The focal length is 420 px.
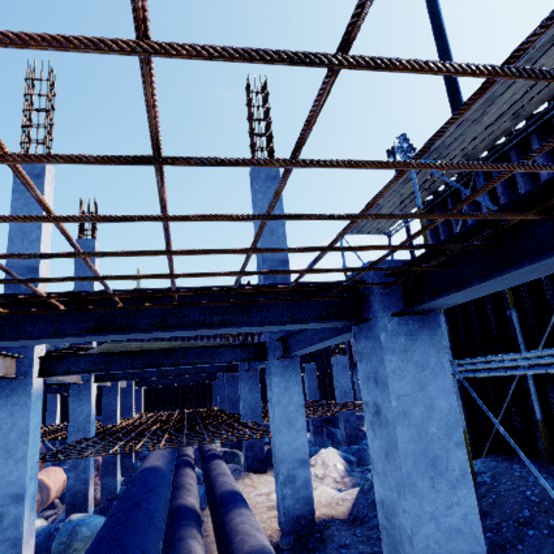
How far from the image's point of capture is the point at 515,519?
5834 mm

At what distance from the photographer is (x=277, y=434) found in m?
8.08

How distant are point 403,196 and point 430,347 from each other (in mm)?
6956

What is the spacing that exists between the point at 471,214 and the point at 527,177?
22.4 ft

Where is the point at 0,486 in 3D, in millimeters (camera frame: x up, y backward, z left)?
(-3526, -6927, 4665)

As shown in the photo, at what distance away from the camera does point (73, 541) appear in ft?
31.4

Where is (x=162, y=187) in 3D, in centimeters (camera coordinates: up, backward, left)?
(34, -153, 43)

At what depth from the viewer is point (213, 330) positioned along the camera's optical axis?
3576mm

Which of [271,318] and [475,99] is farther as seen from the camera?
[271,318]

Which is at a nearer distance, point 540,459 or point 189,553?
point 189,553

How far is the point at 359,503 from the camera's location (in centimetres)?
824

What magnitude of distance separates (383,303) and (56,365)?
22.1 feet

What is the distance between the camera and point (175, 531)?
5.68 meters

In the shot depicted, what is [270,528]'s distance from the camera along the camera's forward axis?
824 centimetres

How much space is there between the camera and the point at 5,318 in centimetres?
333

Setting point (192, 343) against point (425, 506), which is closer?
point (425, 506)

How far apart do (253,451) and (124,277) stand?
11.4 metres

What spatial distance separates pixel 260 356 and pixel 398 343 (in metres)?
5.29

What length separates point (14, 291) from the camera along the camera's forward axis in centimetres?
776

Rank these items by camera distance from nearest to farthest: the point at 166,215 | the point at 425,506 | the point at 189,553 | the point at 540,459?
the point at 166,215
the point at 425,506
the point at 189,553
the point at 540,459

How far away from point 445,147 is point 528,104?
1.46m

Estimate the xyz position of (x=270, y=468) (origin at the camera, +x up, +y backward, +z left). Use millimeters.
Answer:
(-5869, -12913, 222)

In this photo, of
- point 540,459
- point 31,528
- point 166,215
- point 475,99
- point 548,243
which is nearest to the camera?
point 475,99
